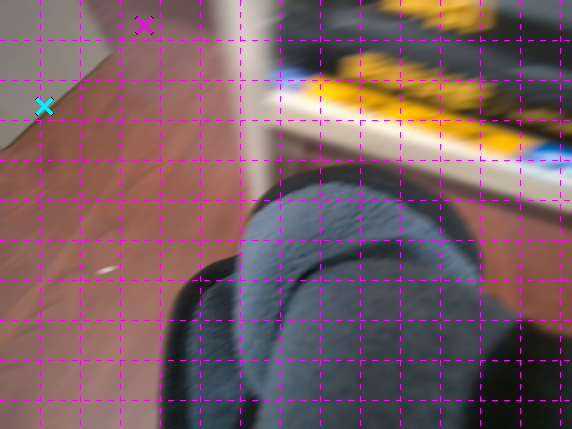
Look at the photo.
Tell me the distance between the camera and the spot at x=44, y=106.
24.7 cm
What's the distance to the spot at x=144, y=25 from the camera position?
32.4 cm
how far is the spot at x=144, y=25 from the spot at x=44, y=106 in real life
15.9 cm
